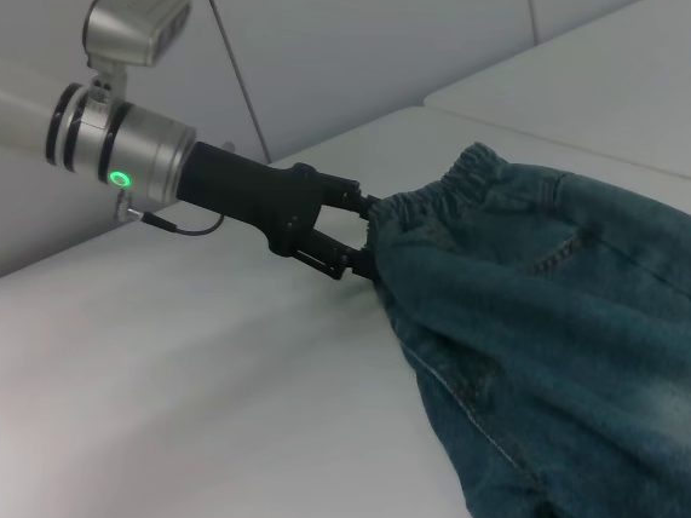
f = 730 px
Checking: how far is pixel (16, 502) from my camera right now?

About 0.43 meters from the camera.

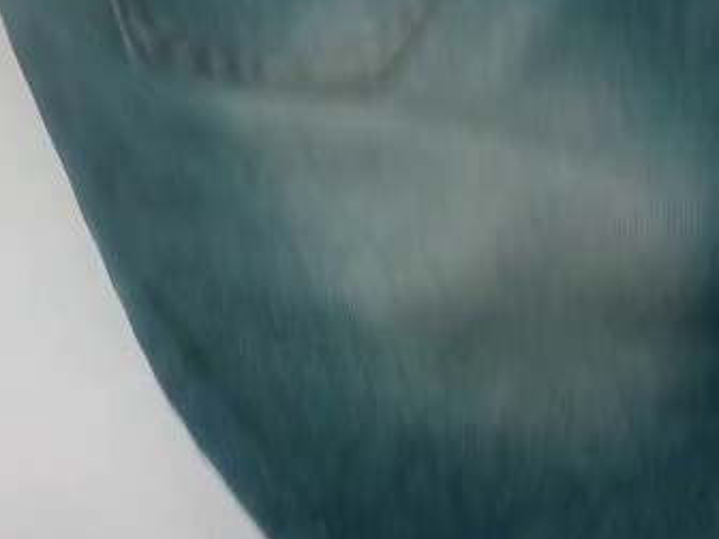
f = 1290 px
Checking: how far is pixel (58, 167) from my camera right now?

About 0.32 meters from the camera.

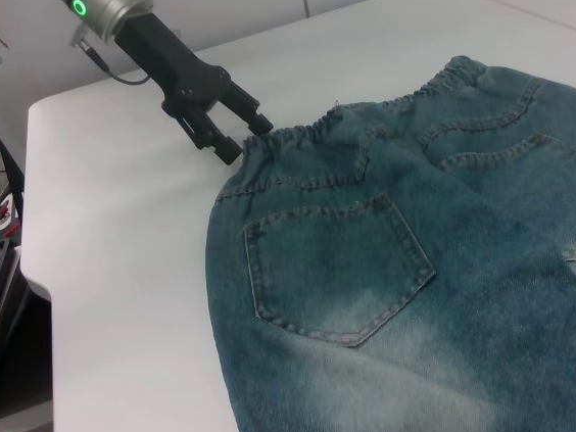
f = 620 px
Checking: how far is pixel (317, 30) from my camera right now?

About 0.82 meters from the camera.

